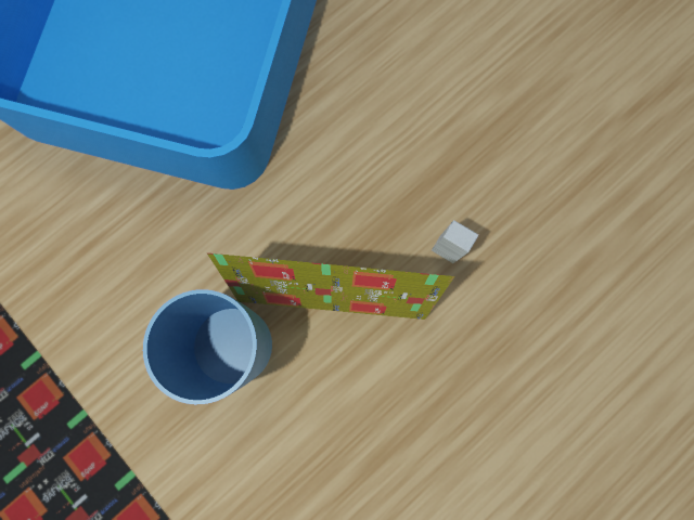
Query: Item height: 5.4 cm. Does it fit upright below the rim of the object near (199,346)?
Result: Yes
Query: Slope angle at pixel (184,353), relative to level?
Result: Around 87°
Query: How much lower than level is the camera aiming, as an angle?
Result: Around 81°
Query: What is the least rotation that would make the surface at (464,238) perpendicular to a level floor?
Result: Around 90°
